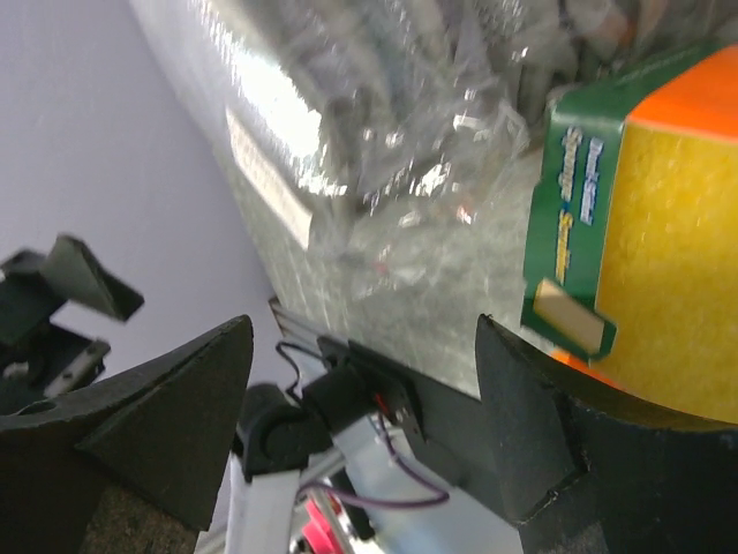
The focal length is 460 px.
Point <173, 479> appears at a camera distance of 9.3 cm.
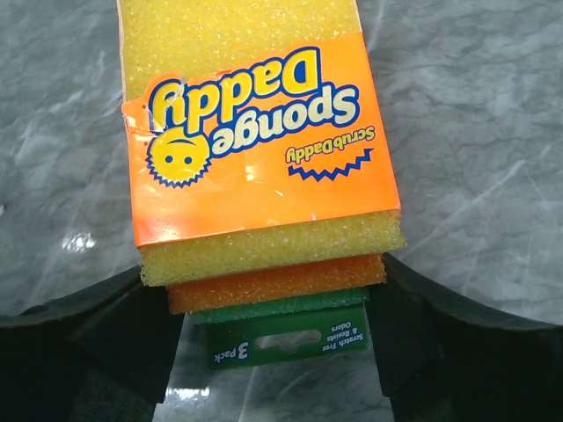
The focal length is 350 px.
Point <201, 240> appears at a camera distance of 8.8 cm.
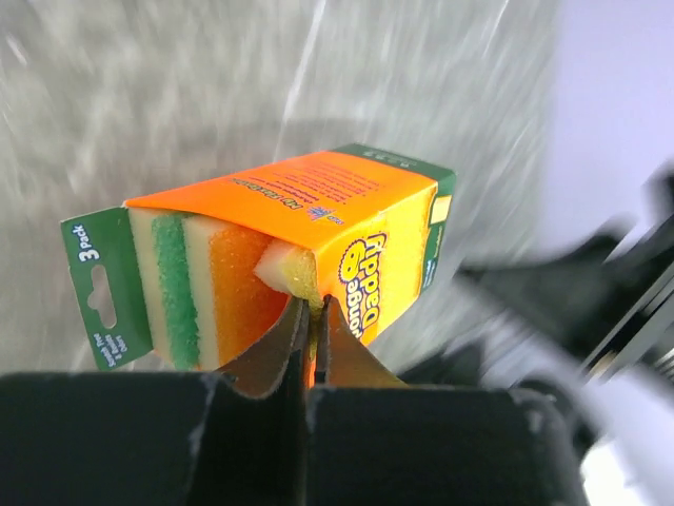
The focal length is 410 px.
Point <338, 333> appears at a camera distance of 10.4 cm.
